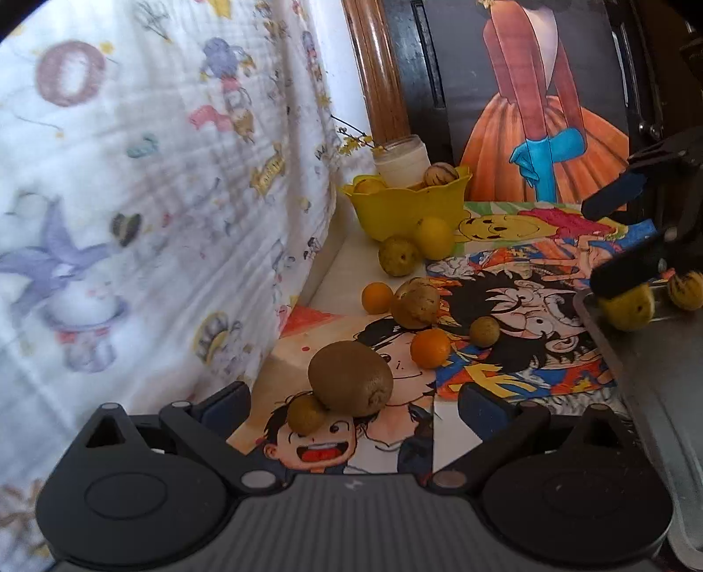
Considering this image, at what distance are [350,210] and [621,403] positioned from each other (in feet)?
1.632

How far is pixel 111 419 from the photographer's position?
74mm

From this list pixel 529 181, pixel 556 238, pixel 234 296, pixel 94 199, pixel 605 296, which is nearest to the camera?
pixel 94 199

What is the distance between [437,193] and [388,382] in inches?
11.72

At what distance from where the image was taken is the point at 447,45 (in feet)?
1.972

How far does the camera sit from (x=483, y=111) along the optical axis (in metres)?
0.680

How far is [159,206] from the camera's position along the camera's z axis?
0.410 feet

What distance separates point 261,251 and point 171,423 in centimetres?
15.6

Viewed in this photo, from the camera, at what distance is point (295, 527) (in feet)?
0.152

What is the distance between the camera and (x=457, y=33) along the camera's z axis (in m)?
0.578

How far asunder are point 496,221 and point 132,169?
0.558 meters

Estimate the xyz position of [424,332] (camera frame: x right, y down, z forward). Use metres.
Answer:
(0.056, 0.022, 0.256)

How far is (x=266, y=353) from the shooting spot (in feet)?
0.764

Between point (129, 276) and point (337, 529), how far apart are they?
120 mm

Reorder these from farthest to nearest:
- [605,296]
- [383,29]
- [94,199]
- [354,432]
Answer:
[383,29]
[354,432]
[605,296]
[94,199]

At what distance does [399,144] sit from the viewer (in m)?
0.438

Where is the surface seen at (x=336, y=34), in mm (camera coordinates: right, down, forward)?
(-35, -522, 469)

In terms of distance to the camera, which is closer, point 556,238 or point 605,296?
point 605,296

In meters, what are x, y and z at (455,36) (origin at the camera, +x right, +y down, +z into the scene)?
(0.256, -0.678, 0.583)

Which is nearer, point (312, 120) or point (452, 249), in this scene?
point (312, 120)

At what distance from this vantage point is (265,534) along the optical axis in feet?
0.145

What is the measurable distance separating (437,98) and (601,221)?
1.626 ft

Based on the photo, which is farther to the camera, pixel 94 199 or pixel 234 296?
pixel 234 296
